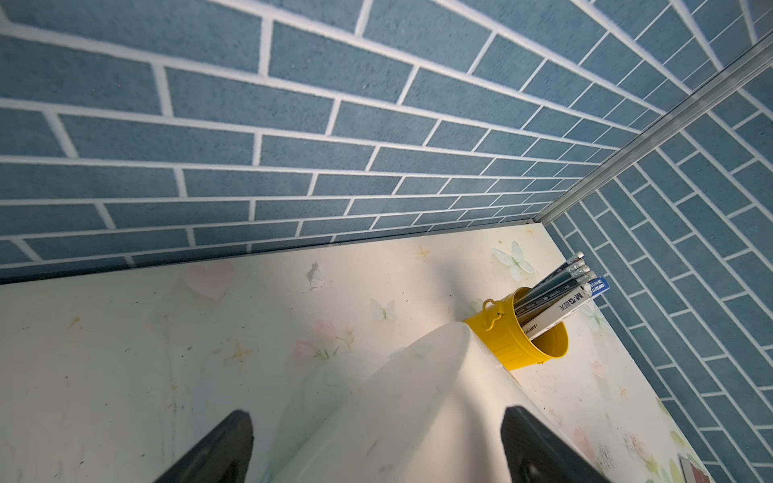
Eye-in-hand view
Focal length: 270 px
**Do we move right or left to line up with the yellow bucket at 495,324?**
Right, I think.

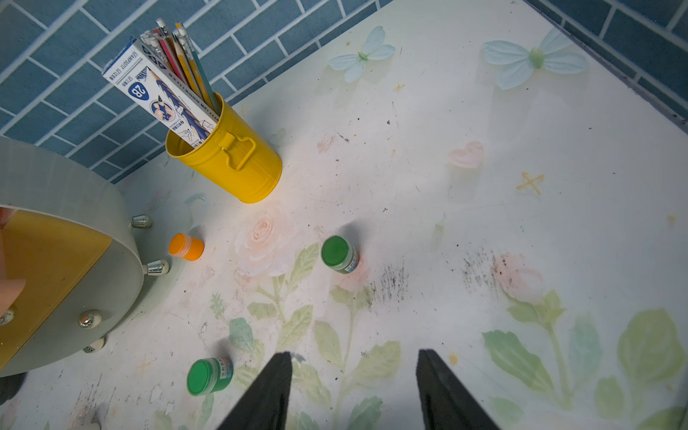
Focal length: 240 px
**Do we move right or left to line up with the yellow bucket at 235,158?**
Left, I think.

